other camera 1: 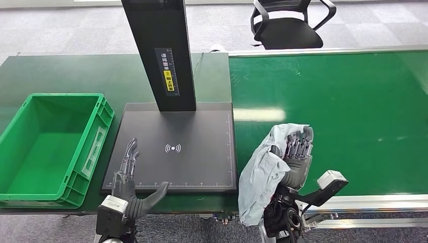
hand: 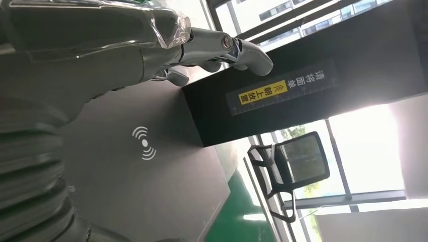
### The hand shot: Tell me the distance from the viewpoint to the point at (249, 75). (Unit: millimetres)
370

